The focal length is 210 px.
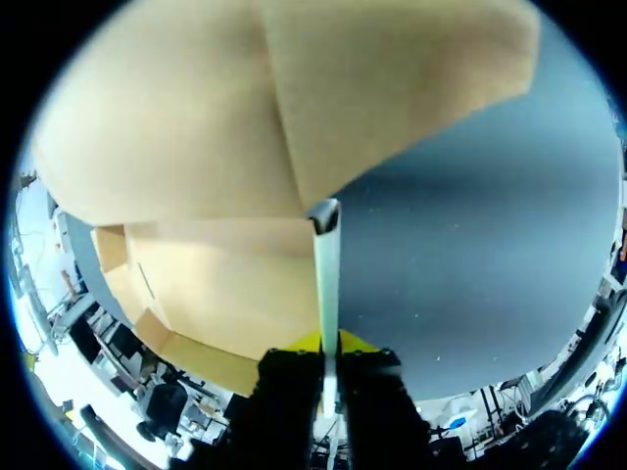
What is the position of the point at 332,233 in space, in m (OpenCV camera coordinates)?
(0.002, -0.005, 0.063)

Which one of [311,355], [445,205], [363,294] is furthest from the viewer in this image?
[363,294]

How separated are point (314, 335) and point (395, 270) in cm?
6.2

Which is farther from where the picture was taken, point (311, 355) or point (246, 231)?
point (246, 231)

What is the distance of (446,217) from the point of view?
10.3cm

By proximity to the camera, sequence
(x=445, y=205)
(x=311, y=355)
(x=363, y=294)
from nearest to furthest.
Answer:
1. (x=311, y=355)
2. (x=445, y=205)
3. (x=363, y=294)

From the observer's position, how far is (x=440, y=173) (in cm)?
9.5

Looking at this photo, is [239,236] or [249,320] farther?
[249,320]

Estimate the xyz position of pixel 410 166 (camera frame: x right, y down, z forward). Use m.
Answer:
(0.045, -0.045, 0.097)

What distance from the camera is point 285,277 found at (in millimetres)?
109

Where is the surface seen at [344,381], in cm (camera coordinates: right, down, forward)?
(0.6, 4.9, 6.5)

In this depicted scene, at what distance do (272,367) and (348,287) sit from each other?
74mm

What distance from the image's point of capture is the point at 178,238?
0.364 ft

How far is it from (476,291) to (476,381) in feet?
0.516

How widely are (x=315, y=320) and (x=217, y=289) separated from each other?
0.069m

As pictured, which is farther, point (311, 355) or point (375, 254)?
point (375, 254)

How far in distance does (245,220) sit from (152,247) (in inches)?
3.91

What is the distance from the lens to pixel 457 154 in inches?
3.50

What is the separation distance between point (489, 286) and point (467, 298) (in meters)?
0.020

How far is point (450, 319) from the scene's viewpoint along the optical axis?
0.129 m

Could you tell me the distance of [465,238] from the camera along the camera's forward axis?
0.347 ft

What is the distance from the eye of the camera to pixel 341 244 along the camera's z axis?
0.385 feet

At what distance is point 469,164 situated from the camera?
90 mm
